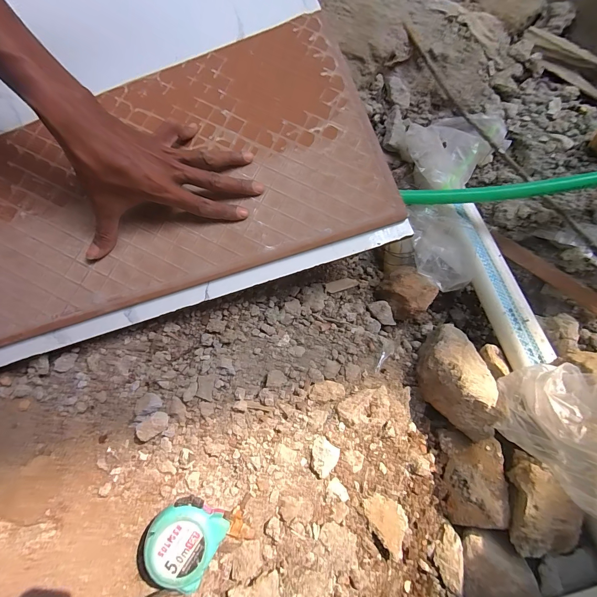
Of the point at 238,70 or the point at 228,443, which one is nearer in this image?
the point at 228,443

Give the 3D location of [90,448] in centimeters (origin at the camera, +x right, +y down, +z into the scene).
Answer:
(-22.3, 16.1, 33.5)

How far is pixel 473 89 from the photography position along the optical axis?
0.497 metres

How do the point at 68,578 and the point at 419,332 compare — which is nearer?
the point at 68,578

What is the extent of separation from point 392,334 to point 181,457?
31.2 centimetres

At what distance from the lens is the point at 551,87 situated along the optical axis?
49.6 cm

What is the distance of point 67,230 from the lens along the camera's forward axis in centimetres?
35.0

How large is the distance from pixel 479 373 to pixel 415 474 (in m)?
0.142

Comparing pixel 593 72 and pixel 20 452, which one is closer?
pixel 20 452

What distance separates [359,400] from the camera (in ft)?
1.247

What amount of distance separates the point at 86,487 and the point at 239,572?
0.580ft

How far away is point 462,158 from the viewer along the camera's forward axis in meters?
0.441

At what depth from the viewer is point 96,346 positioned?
36.1 cm

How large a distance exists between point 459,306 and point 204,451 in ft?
1.424

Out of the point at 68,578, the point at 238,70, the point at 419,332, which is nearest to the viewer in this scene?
the point at 68,578

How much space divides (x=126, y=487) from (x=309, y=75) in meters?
0.513

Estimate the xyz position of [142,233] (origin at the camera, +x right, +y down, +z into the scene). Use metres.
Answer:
(-0.175, -0.073, 0.351)

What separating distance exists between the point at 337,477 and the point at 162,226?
347 millimetres

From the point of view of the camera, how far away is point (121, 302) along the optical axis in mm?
337

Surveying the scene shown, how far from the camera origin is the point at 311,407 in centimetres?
37.3

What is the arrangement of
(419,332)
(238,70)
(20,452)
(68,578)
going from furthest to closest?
(419,332) → (238,70) → (20,452) → (68,578)

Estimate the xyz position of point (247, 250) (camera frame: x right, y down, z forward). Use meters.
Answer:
(-0.056, -0.053, 0.348)

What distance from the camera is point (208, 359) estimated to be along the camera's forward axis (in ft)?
1.201
